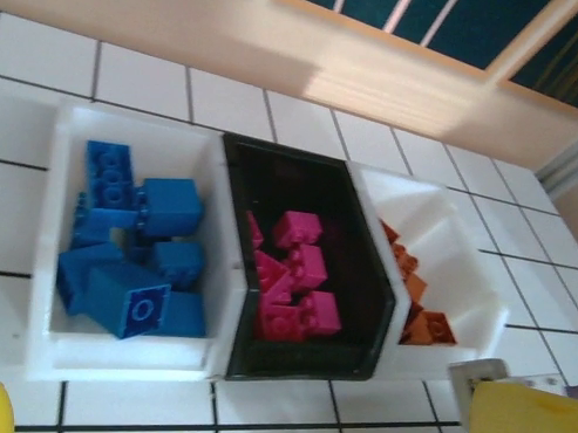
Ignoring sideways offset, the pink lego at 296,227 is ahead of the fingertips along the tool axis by 11.6 inches.
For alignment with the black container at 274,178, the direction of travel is right.
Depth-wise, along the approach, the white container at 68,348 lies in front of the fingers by 5.3 inches.
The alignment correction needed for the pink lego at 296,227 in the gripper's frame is 2.0 inches right and 3.9 inches down.
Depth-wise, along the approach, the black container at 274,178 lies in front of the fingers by 12.4 inches.
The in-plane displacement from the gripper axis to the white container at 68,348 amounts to 3.7 inches left and 3.9 inches down.
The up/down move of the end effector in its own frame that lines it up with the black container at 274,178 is 2.4 inches down.
